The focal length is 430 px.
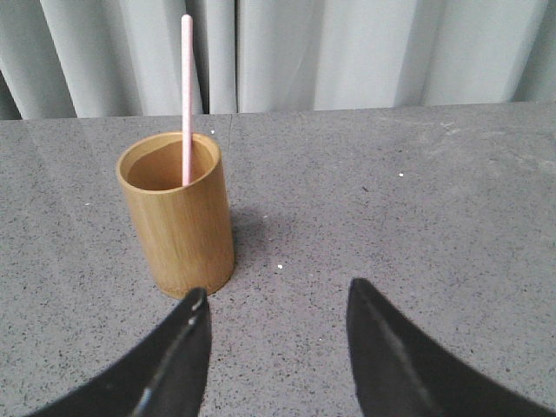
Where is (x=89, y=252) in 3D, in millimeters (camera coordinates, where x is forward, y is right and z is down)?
(435, -188, 54)

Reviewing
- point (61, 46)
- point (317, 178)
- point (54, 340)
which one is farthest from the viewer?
point (61, 46)

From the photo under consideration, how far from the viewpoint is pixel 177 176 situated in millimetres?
385

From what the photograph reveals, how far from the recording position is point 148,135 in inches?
23.68

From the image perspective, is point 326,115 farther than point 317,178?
Yes

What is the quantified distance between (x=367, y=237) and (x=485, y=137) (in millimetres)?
261

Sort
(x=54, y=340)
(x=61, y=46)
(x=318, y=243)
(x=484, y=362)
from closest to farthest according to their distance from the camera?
(x=484, y=362) → (x=54, y=340) → (x=318, y=243) → (x=61, y=46)

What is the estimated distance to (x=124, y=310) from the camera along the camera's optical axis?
1.246 ft

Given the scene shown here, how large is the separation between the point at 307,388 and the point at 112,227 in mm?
267

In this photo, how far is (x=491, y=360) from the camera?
1.106 ft

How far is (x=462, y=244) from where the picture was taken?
0.43 meters

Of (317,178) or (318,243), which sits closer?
(318,243)

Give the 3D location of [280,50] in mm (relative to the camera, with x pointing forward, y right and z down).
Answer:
(600, 7, -206)

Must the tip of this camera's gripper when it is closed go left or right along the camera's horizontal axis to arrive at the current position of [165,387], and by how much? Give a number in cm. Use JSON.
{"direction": "left", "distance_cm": 2.1}

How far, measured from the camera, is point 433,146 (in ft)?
1.86

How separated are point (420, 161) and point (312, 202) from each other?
0.525 ft

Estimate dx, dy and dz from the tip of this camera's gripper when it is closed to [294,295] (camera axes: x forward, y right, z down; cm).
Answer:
(27.2, 1.4, 5.6)

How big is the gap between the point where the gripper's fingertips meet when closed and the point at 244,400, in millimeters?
235

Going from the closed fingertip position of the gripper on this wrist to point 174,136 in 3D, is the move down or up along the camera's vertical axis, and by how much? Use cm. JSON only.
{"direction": "up", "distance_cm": 8.4}

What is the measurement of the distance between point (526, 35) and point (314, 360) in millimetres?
530

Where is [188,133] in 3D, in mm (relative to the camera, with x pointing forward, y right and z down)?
(352, -72, -54)

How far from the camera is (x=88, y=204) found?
1.612ft

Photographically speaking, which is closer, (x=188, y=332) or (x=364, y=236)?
(x=188, y=332)

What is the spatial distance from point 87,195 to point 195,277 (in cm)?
21.7

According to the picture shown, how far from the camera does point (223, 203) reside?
352mm

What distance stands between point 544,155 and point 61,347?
1.890 ft

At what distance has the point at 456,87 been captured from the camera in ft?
2.18
